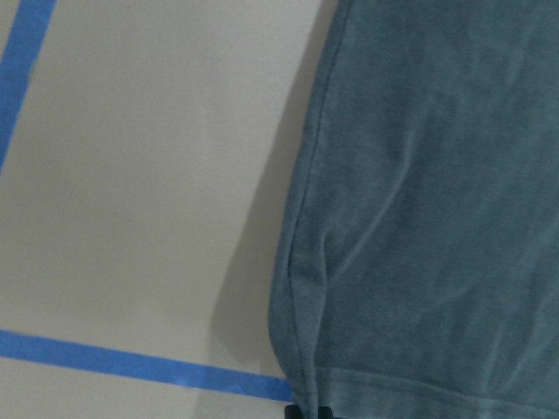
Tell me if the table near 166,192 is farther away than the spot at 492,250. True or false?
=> false
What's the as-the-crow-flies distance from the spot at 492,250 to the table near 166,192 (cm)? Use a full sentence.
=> The direct distance between the spot at 492,250 and the table near 166,192 works out to 15.4 cm.
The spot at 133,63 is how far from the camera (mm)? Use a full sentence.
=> The spot at 133,63 lies at roughly 145 mm from the camera.
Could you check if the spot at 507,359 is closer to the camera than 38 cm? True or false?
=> true
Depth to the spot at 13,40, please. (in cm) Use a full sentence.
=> The spot at 13,40 lies at roughly 13.4 cm from the camera.
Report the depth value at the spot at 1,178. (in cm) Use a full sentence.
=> The range from the camera to the spot at 1,178 is 13.8 cm.
